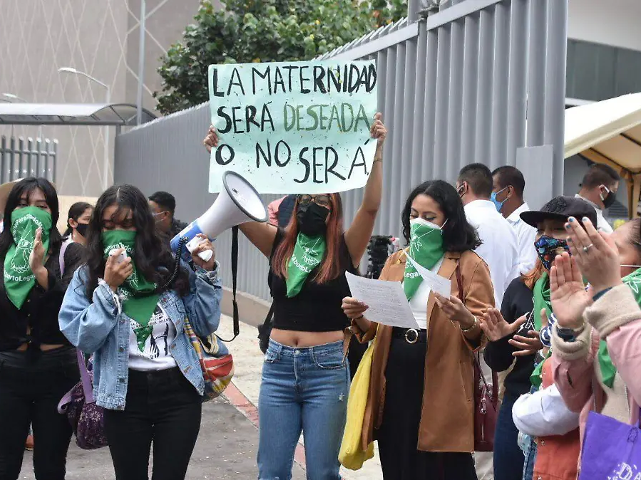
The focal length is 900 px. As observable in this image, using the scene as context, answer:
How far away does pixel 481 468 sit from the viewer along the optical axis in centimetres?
569

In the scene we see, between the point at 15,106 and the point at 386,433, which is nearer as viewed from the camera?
the point at 386,433

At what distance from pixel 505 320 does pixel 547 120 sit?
106 inches

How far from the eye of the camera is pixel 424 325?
4350mm

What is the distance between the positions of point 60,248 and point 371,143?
1910 millimetres

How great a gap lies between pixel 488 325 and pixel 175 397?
4.90 feet

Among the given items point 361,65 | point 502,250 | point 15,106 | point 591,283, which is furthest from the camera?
point 15,106

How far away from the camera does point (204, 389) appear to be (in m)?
4.33

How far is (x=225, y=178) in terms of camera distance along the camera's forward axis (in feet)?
14.7

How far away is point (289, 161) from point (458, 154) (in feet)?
10.2

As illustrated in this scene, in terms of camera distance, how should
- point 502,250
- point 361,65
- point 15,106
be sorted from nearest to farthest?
1. point 361,65
2. point 502,250
3. point 15,106

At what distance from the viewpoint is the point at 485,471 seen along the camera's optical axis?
569 cm

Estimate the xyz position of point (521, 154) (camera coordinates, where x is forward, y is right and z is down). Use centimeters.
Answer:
(647, 145, -62)

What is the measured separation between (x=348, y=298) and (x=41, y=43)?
106 ft

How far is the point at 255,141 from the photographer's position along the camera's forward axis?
16.1ft

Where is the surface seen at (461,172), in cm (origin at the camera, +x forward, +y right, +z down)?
(642, 101, -48)

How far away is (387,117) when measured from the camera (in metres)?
9.13

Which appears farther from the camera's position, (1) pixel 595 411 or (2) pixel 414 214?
(2) pixel 414 214

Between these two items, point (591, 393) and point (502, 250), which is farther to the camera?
point (502, 250)

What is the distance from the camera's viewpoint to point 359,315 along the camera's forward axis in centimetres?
433

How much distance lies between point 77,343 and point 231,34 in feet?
62.7

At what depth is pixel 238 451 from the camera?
715 cm

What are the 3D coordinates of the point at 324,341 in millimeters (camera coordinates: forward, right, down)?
(4545, 18, 513)
